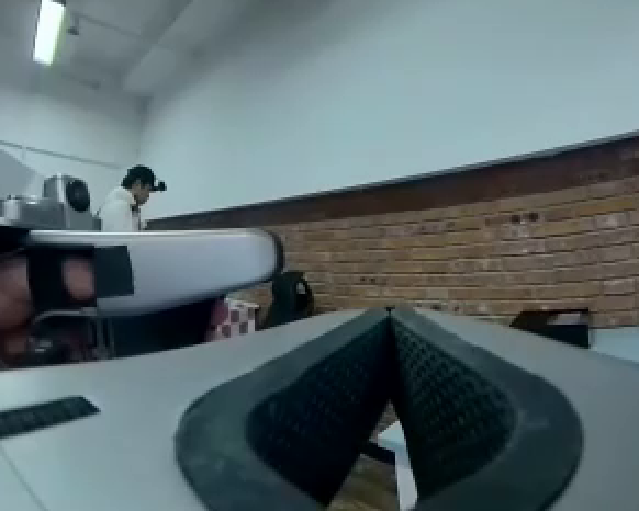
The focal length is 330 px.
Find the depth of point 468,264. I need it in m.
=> around 1.32 m
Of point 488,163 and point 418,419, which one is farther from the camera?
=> point 488,163
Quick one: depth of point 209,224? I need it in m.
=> around 2.93 m
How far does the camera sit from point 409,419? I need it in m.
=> around 0.11 m
